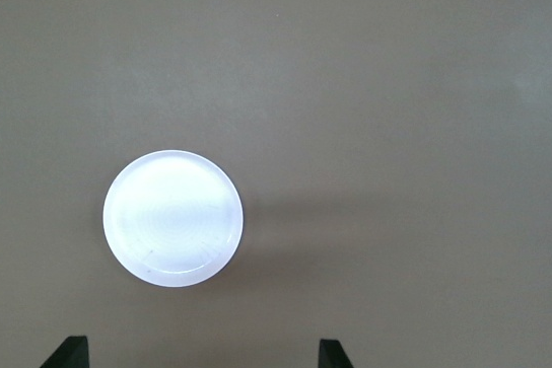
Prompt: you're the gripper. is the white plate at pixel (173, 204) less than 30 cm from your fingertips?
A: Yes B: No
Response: B

